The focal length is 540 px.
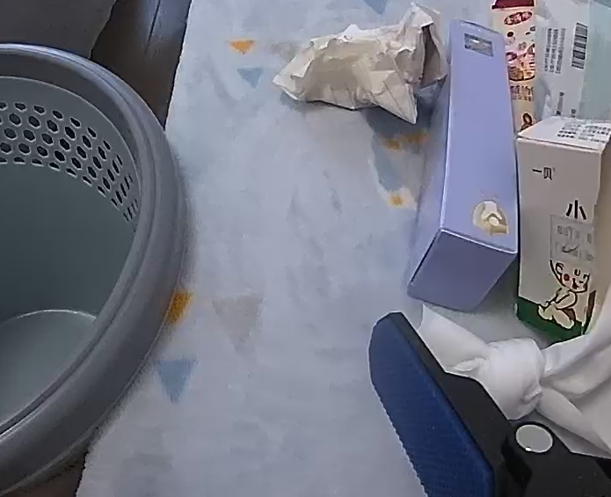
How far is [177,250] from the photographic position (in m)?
0.208

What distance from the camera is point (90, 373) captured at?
16.4cm

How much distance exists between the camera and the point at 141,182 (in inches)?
8.38

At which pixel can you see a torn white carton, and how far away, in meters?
(567, 230), 0.183 meters

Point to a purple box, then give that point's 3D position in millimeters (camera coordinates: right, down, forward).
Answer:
(470, 169), at (66, -29, 204)

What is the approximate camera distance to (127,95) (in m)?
0.243

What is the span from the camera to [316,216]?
0.238m

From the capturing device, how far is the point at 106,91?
24.1cm

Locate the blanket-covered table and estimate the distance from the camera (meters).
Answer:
(303, 468), 0.176 meters

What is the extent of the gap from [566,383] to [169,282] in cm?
15.5

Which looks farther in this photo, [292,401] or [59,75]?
[59,75]

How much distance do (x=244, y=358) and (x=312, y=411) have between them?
32 mm

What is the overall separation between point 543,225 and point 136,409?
161 mm

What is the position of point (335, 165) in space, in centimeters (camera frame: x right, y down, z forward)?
(1.5, -3.9, 25.7)

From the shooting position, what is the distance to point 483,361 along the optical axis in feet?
0.589

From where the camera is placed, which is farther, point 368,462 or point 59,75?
point 59,75

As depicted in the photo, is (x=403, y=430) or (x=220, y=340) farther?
(x=220, y=340)

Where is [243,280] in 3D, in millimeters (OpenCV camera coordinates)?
(-24, 13, 215)

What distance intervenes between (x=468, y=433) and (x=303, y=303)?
0.432 feet

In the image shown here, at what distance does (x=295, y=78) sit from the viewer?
26.2 cm

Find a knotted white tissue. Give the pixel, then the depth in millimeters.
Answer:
(567, 371), 178 millimeters
